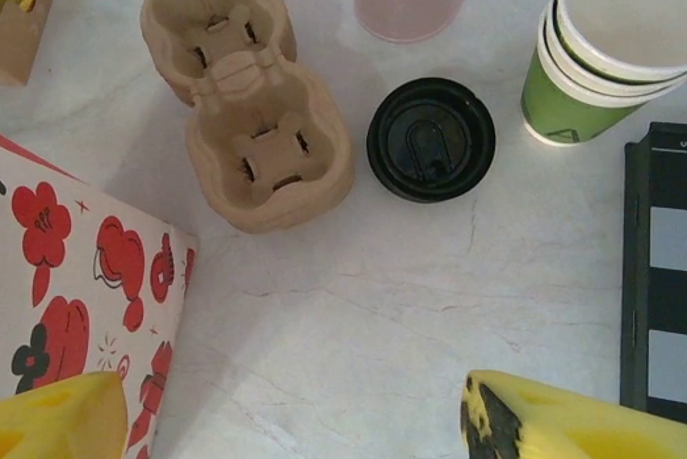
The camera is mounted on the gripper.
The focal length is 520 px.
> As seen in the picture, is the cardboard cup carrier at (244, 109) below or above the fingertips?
Above.
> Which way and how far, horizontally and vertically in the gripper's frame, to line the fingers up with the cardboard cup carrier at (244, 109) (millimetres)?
32 mm to the left, 33 mm down.
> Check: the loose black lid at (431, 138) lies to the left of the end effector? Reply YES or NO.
NO.
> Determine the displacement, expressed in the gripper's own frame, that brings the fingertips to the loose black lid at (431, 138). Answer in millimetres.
108 mm to the right, 56 mm down, 304 mm forward.
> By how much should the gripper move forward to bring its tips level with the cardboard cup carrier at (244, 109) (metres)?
0.301 m.
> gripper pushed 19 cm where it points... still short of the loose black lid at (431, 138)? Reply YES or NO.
YES.
